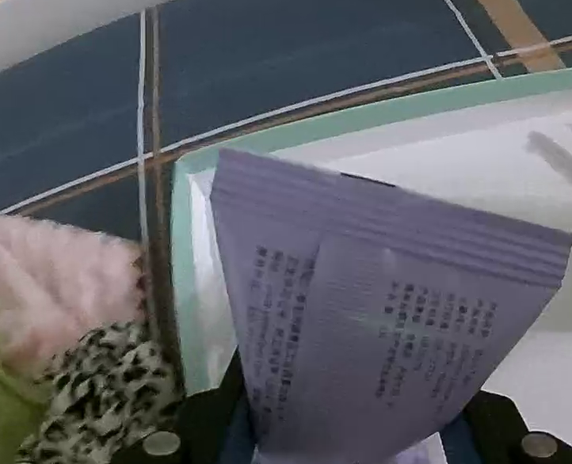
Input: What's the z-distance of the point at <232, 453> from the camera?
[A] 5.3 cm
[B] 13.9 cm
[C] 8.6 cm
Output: C
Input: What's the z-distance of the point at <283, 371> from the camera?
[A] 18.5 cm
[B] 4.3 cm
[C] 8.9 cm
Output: C
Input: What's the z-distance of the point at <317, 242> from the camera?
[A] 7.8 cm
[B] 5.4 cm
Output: A
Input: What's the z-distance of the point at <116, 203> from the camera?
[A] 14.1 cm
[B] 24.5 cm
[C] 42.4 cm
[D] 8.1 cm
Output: B
